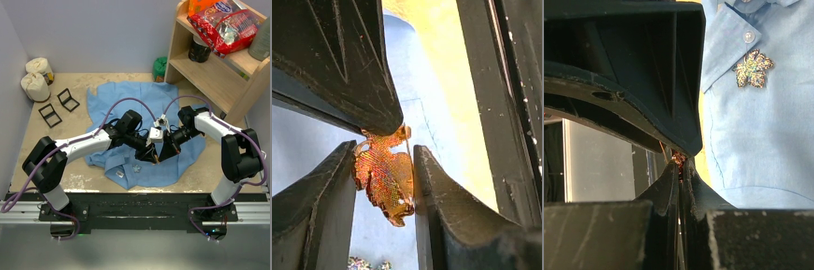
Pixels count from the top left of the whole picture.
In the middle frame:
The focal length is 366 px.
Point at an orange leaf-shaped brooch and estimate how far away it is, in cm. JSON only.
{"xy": [382, 183], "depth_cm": 13.9}
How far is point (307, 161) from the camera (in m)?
0.246
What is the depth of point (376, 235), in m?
0.245
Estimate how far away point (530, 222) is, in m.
0.283
